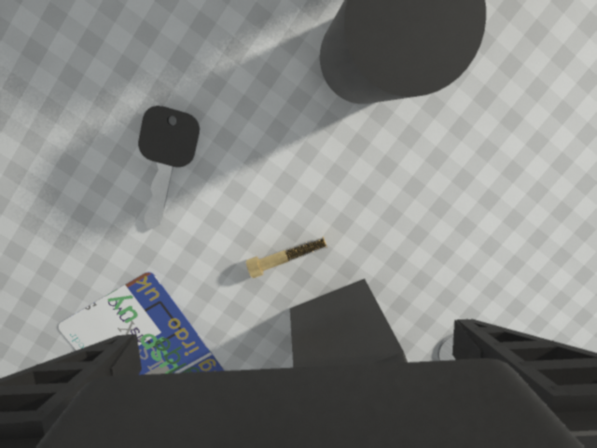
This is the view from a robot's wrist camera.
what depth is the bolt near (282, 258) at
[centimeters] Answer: ~18.7 cm
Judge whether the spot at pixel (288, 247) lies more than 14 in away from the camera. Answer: no
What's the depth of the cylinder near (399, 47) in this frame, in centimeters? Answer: ~11.1 cm
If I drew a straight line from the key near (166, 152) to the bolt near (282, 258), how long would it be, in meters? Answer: ~0.068 m
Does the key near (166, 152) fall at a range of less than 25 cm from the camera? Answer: yes
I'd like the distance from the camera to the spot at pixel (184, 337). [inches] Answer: ~7.9 in
